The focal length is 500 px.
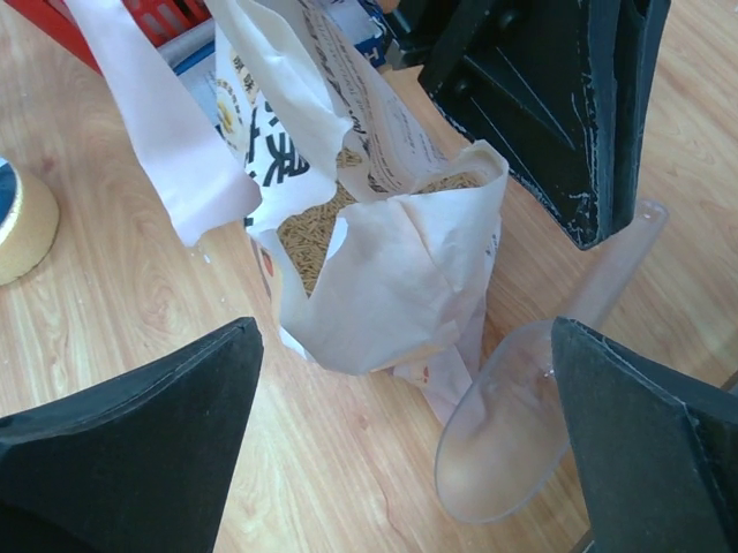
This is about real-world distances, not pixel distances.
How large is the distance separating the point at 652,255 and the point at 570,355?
23.3 cm

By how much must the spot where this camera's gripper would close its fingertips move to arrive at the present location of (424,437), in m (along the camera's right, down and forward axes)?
(0.030, 0.084, 0.162)

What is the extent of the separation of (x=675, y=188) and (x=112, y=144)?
1.522 feet

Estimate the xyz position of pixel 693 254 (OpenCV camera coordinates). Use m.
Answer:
(0.215, -0.015, 0.310)

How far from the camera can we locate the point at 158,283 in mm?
395

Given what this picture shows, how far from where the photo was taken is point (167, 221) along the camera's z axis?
413 mm

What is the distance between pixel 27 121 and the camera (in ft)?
1.612

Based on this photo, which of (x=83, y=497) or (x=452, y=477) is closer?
(x=83, y=497)

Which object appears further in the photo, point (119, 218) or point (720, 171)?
point (119, 218)

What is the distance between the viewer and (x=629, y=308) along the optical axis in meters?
0.308

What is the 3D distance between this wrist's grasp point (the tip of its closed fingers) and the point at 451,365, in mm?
163

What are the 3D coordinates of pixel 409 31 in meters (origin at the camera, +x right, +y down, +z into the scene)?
(0.014, -0.082, 0.163)

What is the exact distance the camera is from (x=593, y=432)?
4.45 inches

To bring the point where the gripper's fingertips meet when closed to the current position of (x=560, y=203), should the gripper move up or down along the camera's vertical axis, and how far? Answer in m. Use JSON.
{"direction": "up", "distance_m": 0.043}

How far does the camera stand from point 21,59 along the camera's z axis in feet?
1.726

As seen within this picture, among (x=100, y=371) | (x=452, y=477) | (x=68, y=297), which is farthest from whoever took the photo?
(x=68, y=297)

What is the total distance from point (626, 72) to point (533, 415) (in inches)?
8.43

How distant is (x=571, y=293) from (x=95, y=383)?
1.136 feet

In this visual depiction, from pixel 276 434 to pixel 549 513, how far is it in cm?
17.7

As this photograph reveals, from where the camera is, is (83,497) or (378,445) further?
(378,445)

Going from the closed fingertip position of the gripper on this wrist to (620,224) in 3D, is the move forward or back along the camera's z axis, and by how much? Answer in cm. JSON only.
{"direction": "forward", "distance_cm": 2.3}

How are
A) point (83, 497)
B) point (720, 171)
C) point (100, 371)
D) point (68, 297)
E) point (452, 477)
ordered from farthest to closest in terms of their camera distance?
point (68, 297), point (100, 371), point (720, 171), point (452, 477), point (83, 497)

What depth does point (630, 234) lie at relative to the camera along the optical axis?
0.298 meters

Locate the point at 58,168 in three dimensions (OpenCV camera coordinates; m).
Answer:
(-0.277, -0.097, 0.461)

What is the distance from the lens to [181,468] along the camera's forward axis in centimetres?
10.3

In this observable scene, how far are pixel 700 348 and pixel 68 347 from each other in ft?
1.462

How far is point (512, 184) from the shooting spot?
1.169 feet
